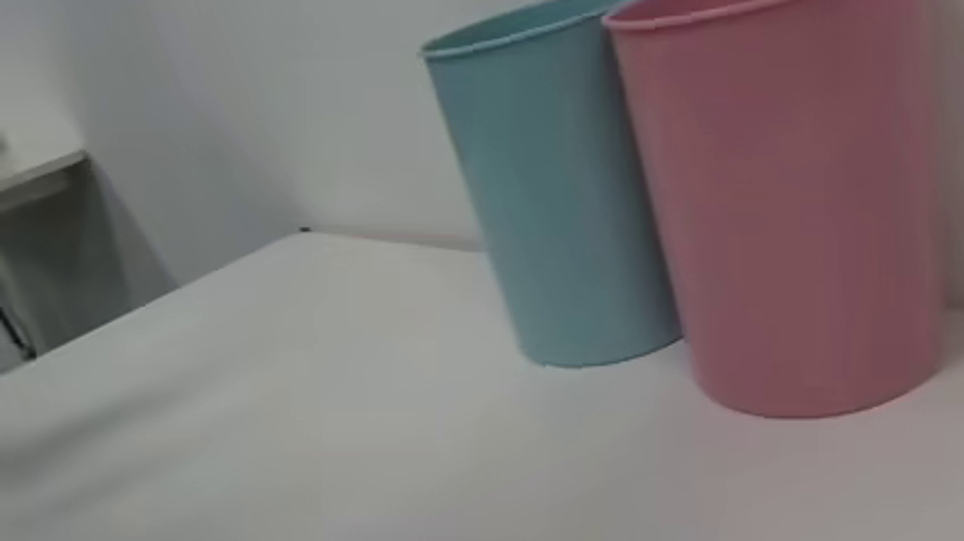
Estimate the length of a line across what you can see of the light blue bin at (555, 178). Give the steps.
Actual size ≈ 27.0 cm
Edge pixels: (533, 4), (628, 360)
Apparent size = √((628 − 533)² + (360 − 4)²) = 368 px
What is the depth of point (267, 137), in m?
1.125
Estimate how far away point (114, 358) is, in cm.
90.8
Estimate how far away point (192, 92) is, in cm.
121.5
